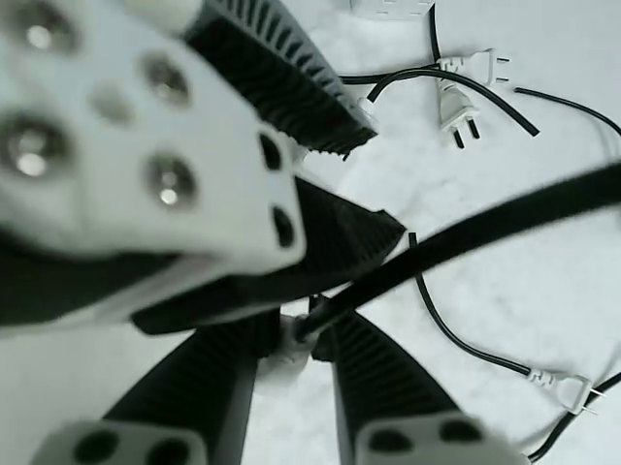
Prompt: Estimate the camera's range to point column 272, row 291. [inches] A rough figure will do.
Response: 3 inches.

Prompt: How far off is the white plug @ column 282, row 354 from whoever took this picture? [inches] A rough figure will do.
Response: 5 inches.

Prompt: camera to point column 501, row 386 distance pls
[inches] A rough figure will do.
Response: 11 inches.

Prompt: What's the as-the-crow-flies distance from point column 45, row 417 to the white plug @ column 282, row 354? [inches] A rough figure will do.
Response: 6 inches.

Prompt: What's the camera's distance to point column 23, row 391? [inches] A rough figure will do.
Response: 8 inches.

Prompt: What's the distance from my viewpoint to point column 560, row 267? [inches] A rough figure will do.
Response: 11 inches.

